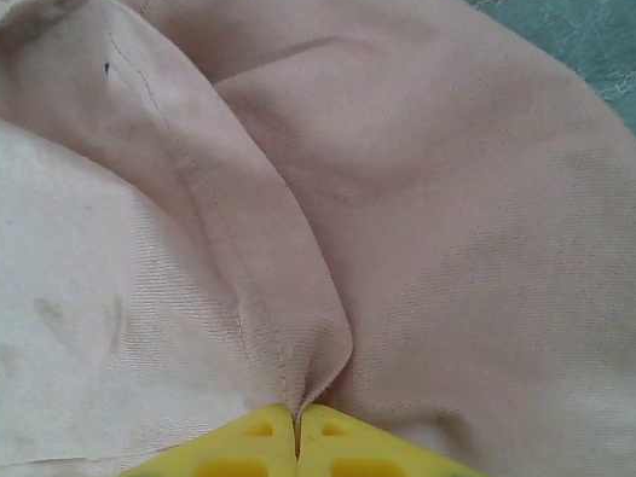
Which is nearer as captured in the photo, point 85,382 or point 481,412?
point 481,412

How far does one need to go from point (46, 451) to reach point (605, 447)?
0.163 m

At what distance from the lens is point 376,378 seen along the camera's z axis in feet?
0.369

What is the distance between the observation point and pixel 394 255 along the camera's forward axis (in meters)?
0.117

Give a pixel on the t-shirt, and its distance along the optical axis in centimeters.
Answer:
[452,205], 11.6 centimeters

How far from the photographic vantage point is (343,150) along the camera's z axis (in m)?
0.120

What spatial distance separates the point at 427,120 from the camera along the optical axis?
116mm

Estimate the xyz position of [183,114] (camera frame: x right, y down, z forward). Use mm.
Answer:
(-34, -31, 118)

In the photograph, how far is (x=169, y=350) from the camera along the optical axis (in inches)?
4.60

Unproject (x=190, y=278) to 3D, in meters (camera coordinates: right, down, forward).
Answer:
(-0.030, 0.009, 0.108)

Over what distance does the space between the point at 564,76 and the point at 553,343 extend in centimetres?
6.2

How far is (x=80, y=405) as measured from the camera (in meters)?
0.141

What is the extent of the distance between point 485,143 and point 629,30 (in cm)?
4.1

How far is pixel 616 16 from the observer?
4.46 inches

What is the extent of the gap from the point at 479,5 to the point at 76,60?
111 millimetres

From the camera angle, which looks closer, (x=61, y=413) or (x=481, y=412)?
(x=481, y=412)

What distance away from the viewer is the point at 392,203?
122mm

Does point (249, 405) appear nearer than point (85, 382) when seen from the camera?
Yes
